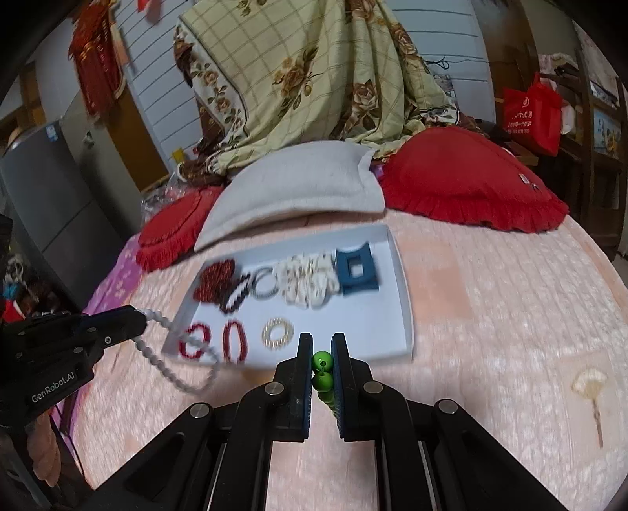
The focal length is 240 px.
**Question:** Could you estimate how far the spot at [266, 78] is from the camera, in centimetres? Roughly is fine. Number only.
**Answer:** 69

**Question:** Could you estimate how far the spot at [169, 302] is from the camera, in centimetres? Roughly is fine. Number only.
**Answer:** 42

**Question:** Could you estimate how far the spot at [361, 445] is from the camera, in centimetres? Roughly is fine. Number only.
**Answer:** 18

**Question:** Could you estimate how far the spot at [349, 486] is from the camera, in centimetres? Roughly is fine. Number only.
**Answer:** 15

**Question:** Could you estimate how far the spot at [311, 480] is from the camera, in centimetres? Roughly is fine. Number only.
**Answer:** 17

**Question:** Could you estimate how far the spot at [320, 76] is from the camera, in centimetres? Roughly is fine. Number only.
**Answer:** 62

